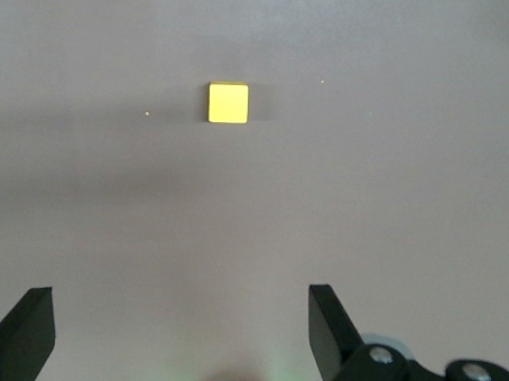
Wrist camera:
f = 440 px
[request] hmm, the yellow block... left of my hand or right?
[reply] Right
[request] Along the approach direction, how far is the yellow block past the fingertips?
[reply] 0.409 m
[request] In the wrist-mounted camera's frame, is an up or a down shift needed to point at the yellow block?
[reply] Up
